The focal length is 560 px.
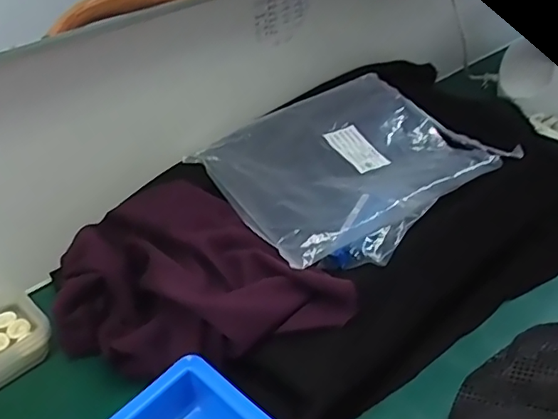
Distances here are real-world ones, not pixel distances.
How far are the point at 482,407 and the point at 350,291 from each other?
12.3cm

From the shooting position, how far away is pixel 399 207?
0.495 meters

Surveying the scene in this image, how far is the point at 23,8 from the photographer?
180.2 centimetres

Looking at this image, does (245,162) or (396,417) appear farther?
(245,162)

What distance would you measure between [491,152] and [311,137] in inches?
7.19

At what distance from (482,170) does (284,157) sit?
19.7 cm

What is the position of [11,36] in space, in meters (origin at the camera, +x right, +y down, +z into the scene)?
(-0.869, -0.561, 1.826)

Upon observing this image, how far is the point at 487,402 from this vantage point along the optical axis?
400 mm

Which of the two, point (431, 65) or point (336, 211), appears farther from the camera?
point (431, 65)

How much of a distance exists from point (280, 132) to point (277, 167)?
0.163ft

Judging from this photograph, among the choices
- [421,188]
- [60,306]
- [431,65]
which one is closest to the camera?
[60,306]

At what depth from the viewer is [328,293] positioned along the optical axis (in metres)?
0.422

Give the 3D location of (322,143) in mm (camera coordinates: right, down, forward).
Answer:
(45, -68, 583)

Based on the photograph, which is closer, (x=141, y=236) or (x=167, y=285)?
(x=167, y=285)

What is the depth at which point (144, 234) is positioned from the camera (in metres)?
0.477

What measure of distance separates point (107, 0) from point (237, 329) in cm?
131.5

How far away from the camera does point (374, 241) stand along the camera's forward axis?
47.3 cm

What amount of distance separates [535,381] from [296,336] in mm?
173

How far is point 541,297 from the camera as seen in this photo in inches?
20.78

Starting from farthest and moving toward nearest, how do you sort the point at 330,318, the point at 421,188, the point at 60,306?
1. the point at 421,188
2. the point at 60,306
3. the point at 330,318

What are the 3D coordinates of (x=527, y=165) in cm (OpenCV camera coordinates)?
(25.7, -4.5, 57.9)

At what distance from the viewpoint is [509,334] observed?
0.492m

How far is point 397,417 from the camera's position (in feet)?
1.394
